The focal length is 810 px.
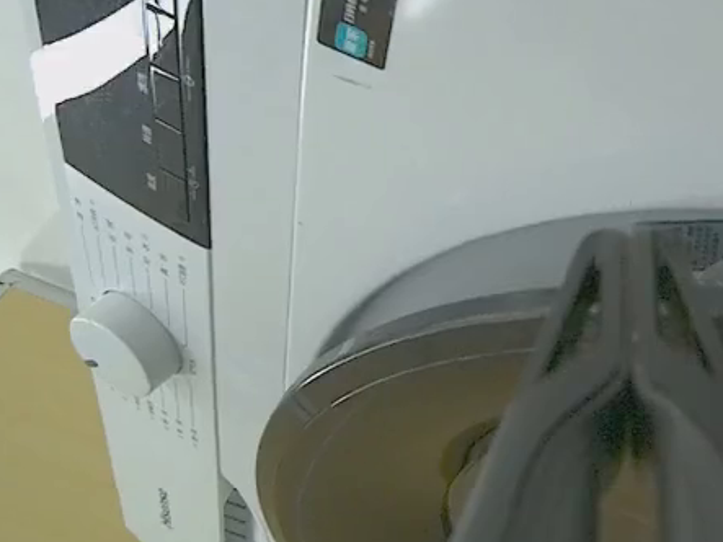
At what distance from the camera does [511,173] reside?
11.23 inches

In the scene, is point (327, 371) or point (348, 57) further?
point (327, 371)

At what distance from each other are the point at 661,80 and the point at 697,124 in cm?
1.9

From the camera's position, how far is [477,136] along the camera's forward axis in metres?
0.281

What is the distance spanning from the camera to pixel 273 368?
1.467 ft

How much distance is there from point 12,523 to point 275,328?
3.414 ft

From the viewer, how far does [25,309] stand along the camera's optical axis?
1523mm

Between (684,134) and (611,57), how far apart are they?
0.035 meters

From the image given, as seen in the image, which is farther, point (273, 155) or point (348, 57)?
point (273, 155)

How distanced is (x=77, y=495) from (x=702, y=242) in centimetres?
123.3

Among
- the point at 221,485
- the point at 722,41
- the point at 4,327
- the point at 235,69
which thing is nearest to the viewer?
the point at 722,41

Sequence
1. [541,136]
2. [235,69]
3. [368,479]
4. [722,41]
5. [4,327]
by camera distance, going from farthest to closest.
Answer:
1. [4,327]
2. [368,479]
3. [235,69]
4. [541,136]
5. [722,41]

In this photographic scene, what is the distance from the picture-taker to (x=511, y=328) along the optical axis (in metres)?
0.278

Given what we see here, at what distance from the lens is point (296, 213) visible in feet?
1.164

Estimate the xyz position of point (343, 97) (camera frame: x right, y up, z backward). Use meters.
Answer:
(-0.006, 0.062, -0.298)

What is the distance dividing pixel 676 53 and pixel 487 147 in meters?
0.079

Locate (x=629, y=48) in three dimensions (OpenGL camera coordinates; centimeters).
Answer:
(7.8, 6.7, -22.9)

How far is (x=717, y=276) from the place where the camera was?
0.235m

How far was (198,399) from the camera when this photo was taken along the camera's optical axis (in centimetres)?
50.5

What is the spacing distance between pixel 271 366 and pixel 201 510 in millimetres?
208

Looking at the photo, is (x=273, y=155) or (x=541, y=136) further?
(x=273, y=155)

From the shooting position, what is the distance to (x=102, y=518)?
1309mm

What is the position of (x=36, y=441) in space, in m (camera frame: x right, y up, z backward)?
(-0.455, -0.245, -1.389)
